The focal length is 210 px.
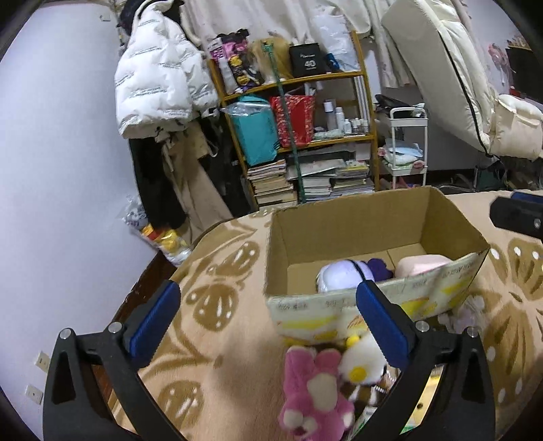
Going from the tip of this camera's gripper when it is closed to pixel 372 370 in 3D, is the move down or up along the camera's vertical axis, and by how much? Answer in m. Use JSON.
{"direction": "down", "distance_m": 0.102}

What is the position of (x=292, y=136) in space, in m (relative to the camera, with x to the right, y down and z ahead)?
(0.101, -0.366, 0.848)

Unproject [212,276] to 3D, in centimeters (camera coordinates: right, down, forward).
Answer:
(-10.5, 10.4, 37.7)

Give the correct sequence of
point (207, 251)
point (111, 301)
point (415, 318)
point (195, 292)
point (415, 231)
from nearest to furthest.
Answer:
point (415, 318) < point (415, 231) < point (195, 292) < point (207, 251) < point (111, 301)

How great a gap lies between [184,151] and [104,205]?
48.7 centimetres

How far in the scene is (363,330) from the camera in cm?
18.9

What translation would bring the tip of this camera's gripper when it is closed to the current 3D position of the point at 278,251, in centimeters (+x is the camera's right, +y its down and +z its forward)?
(1.3, 0.3, 13.2)

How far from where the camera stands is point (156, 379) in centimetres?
21.1

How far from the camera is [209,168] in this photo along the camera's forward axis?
103.8cm

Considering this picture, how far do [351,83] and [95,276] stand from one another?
65.10 inches

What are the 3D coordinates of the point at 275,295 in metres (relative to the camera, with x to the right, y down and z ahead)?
(0.006, 0.060, 0.162)

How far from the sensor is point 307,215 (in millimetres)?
277

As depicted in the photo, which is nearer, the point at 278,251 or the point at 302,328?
the point at 302,328

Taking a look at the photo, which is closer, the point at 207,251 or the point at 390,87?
the point at 207,251

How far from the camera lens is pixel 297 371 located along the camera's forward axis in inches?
6.42

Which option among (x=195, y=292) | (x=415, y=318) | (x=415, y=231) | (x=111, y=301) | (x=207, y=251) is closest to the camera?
(x=415, y=318)

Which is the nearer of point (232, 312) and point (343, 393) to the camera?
point (343, 393)

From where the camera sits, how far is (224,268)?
15.20 inches

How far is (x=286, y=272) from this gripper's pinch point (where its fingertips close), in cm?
18.6

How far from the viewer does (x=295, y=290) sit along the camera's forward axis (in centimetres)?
28.9

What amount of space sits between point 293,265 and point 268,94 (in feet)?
2.769

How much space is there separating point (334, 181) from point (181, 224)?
81.2 cm

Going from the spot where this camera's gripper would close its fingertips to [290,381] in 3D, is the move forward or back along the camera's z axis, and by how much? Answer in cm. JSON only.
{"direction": "forward", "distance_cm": 2.6}

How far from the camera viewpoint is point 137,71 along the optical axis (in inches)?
18.92

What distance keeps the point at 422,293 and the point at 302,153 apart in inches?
36.96

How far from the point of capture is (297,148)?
3.117ft

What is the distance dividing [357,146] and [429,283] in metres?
0.991
